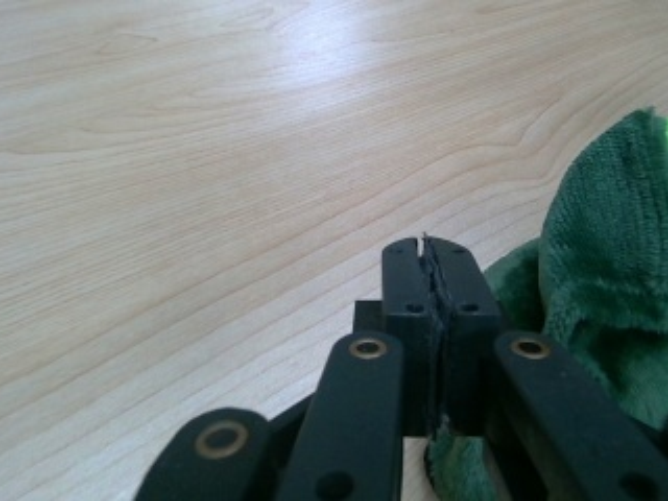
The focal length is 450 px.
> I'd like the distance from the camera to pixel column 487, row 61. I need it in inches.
11.0 in
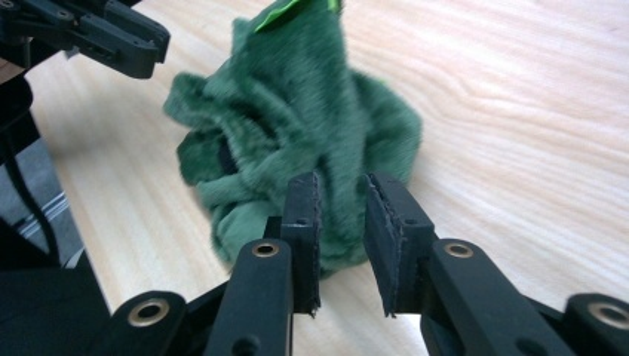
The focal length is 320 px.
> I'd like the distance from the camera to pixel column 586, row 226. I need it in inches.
5.8 in
